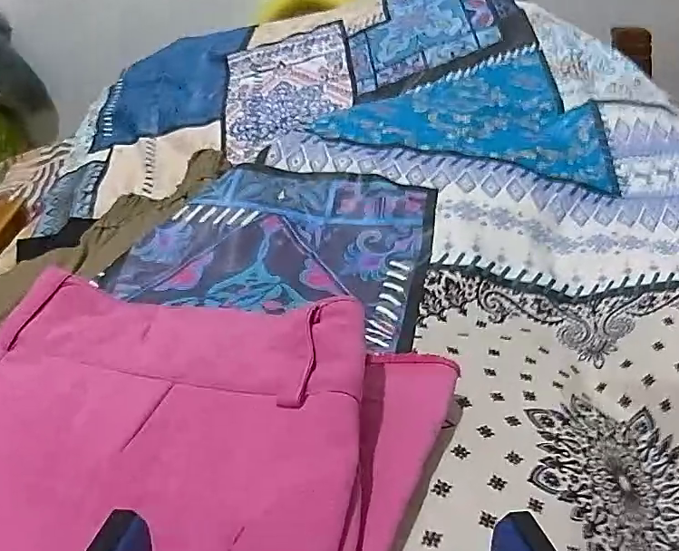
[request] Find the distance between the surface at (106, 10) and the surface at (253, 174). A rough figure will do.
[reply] 1.44 metres
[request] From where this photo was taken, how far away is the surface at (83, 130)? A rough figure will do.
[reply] 0.79 metres
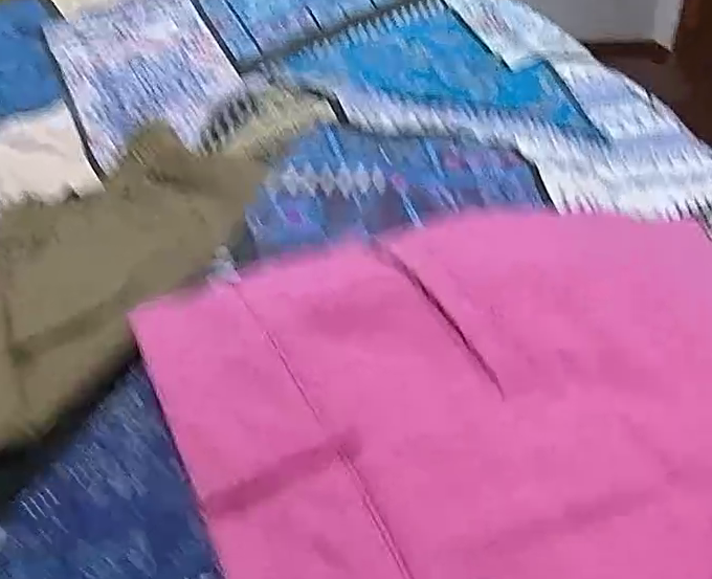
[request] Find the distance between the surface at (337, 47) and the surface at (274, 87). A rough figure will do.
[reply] 0.20 metres
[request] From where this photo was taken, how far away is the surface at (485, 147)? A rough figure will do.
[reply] 0.42 metres
